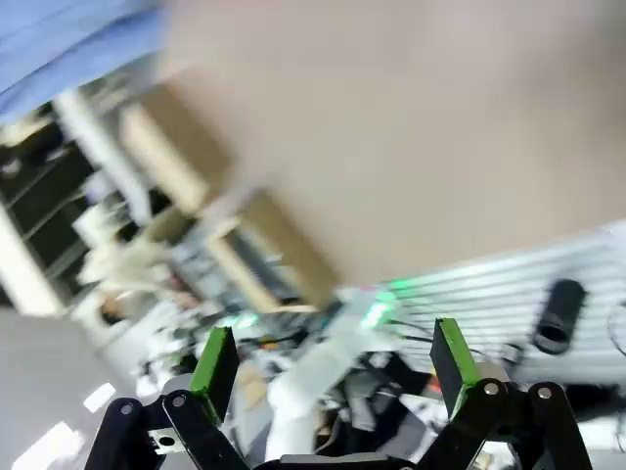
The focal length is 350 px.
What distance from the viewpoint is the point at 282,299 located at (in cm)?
74.0

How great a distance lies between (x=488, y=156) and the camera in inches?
11.92

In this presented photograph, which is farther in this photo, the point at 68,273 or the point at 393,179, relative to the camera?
the point at 68,273

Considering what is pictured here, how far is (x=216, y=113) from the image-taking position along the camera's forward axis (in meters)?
0.591

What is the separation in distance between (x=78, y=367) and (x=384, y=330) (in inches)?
187.07

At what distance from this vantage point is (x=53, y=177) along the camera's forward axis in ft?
17.505

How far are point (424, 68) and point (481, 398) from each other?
286 mm

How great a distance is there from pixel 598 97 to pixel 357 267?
1.600 feet

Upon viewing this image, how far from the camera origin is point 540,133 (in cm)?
24.8

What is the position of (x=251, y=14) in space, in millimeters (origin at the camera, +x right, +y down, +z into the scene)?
(-74, -281, 371)

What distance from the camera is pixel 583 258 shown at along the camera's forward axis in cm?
43.2

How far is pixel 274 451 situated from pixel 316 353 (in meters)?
0.275

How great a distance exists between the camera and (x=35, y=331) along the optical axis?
140.16 inches

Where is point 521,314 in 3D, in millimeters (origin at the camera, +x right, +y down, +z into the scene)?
(415, 141, 613)

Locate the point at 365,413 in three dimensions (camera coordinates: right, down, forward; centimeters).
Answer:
(44.6, 142.8, 274.9)

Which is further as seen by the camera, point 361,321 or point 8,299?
point 8,299

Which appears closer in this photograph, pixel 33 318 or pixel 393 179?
pixel 393 179

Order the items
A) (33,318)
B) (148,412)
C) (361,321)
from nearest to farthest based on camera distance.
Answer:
1. (148,412)
2. (361,321)
3. (33,318)

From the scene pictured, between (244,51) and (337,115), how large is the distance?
166mm

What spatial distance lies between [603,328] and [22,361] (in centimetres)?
430.9

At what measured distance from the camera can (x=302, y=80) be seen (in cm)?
40.2

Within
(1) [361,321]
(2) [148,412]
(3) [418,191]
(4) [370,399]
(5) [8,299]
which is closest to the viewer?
(2) [148,412]

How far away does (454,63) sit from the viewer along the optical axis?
261 millimetres
